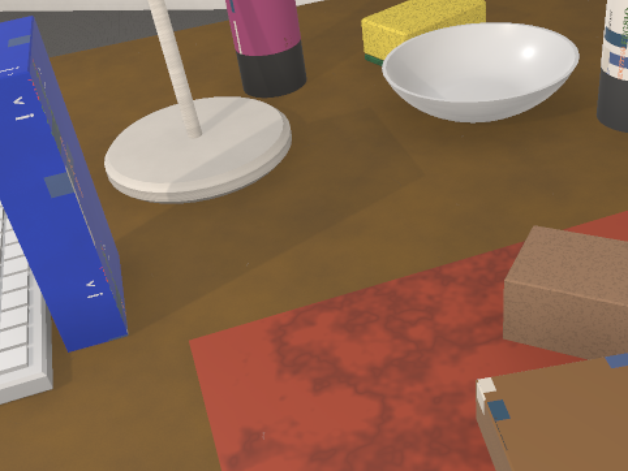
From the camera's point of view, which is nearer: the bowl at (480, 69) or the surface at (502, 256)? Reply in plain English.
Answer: The surface at (502, 256) is closest.
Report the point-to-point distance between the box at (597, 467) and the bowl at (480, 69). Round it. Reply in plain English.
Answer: Best guess: 0.44 m.
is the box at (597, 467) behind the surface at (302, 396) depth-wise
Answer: No
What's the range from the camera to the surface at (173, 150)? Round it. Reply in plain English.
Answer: 0.61 m or so.
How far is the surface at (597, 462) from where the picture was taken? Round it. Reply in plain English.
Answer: 0.31 m or so.
